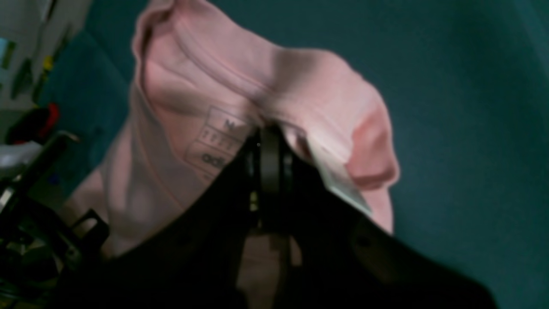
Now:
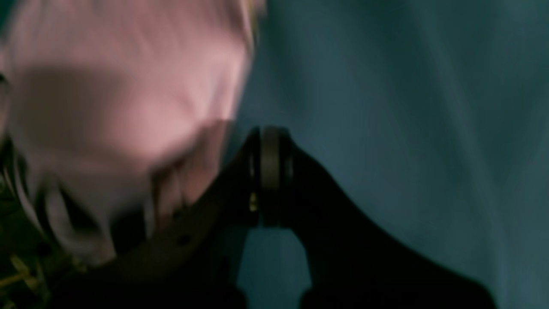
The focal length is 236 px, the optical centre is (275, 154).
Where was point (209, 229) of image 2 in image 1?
on the gripper
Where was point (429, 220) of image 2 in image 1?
out of view
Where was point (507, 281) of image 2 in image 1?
out of view
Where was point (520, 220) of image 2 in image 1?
out of view
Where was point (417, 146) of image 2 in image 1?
out of view
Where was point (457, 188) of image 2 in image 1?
out of view
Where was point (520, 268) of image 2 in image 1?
out of view
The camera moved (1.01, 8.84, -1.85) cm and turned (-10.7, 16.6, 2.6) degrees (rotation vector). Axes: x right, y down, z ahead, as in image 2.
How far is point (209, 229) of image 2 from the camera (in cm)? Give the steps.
Match in image 1: it moves with the camera, so can't triangulate
Depth by eye ≈ 6.1 cm
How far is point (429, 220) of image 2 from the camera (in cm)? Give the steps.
Match in image 1: out of view, so can't triangulate
Depth by eye ≈ 14.6 cm
